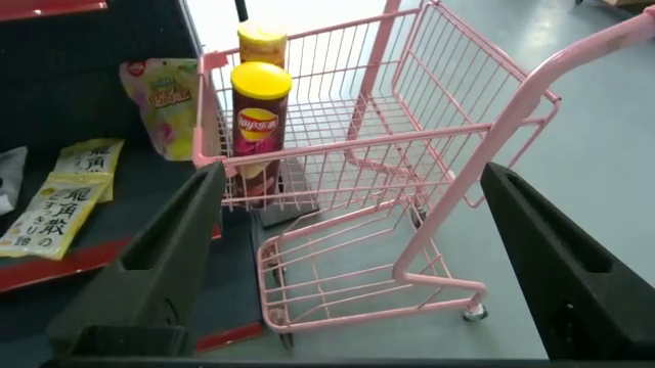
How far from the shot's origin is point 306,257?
3.697 ft

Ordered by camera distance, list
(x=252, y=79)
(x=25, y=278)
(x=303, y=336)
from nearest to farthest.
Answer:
(x=252, y=79) → (x=25, y=278) → (x=303, y=336)

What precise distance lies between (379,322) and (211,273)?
0.526 meters

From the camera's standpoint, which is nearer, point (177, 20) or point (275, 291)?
point (177, 20)

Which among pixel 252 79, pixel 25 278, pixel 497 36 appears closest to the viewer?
pixel 252 79

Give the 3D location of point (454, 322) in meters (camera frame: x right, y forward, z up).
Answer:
(0.406, 1.034, -0.428)

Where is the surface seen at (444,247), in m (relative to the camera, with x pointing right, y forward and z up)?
(0.431, 1.192, -0.226)

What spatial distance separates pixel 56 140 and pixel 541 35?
278.8 cm

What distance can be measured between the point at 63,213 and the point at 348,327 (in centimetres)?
78.6

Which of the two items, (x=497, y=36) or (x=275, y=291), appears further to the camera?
(x=497, y=36)

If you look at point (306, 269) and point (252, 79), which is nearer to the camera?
point (252, 79)

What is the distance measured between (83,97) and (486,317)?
122.0 centimetres

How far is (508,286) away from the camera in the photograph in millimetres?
1107

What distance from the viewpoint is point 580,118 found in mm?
1676

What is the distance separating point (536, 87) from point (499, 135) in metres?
0.066

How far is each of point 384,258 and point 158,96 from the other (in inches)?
33.04

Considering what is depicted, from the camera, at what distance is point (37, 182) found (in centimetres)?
69.0

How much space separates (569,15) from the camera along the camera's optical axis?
247.8 centimetres

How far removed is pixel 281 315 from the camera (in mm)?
929

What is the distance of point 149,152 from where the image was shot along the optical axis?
74.1cm

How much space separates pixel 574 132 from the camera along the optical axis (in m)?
1.614

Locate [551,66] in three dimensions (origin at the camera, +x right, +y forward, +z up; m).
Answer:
(0.243, 0.355, 0.126)

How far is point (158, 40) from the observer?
647mm
